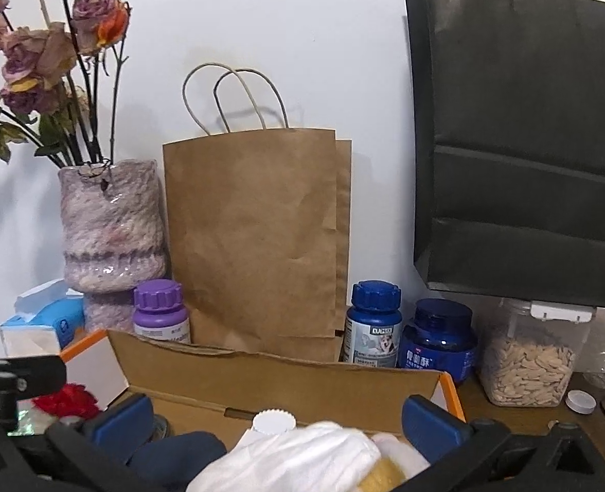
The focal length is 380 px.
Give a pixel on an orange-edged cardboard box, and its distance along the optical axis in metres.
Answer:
[450, 383], 0.263 metres

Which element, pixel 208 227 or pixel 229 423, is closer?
pixel 229 423

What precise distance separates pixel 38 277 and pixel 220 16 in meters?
0.519

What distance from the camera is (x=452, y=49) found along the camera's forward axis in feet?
0.976

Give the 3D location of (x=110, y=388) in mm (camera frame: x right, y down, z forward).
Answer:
(-189, 135, 322)

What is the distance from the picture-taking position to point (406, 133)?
1.369ft

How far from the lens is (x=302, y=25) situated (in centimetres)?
41.3

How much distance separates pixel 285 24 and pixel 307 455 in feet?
1.486

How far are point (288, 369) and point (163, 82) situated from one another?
0.397m

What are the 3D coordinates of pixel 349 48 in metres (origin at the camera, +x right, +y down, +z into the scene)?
(0.057, -0.237, 0.409)

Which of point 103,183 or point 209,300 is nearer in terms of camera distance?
point 103,183

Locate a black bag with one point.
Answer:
(535,141)

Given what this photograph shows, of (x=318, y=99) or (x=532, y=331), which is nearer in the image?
(x=532, y=331)

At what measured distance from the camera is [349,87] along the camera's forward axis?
0.419m

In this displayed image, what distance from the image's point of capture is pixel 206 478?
6.33 inches

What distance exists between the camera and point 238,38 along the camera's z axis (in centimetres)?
42.9

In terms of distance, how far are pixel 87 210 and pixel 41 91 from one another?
0.467 ft

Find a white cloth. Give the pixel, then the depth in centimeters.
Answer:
[292, 460], 15.8 centimeters

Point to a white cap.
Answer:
[273,421]

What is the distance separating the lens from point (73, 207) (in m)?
0.366

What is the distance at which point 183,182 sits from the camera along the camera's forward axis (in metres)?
0.417
